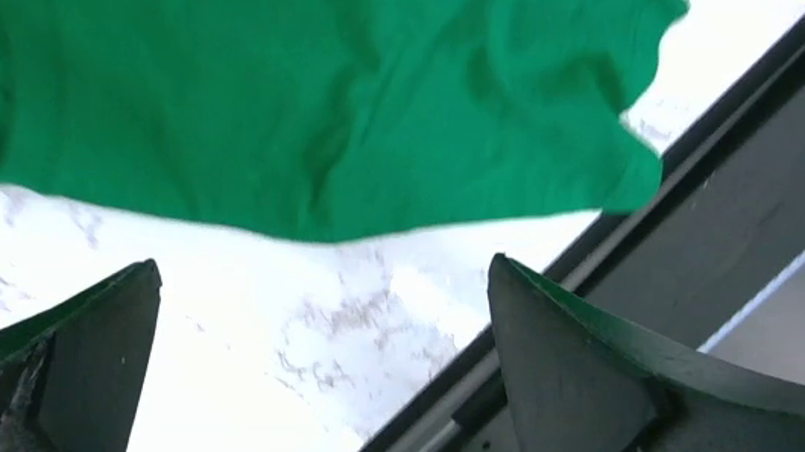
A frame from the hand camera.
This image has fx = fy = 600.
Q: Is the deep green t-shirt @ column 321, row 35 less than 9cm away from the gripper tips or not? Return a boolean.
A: False
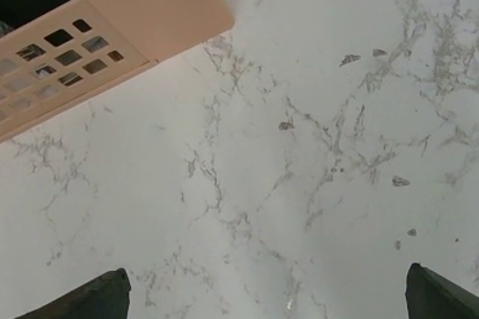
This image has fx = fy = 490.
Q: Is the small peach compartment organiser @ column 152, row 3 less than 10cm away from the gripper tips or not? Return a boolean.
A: False
